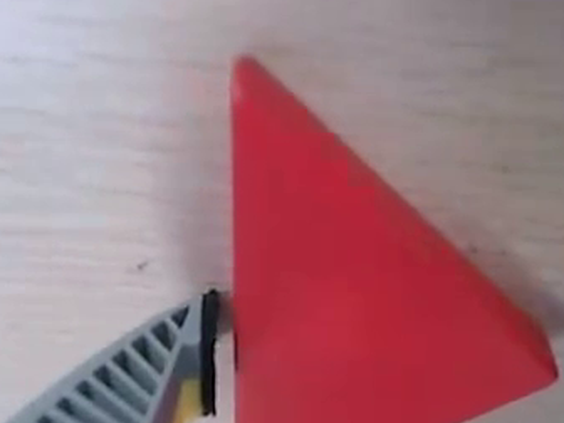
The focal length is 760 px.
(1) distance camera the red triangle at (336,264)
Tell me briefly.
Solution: That's 4 inches.
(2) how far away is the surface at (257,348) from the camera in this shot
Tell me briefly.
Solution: Somewhere near 5 inches.
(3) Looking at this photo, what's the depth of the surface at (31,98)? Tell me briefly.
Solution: Close to 4 inches.
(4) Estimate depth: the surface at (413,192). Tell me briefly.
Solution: I'd estimate 4 inches.
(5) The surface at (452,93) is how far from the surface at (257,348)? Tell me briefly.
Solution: That's roughly 2 inches.
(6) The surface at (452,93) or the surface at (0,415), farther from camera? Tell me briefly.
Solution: It's the surface at (0,415).
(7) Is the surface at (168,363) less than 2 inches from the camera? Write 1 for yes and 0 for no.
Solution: 0
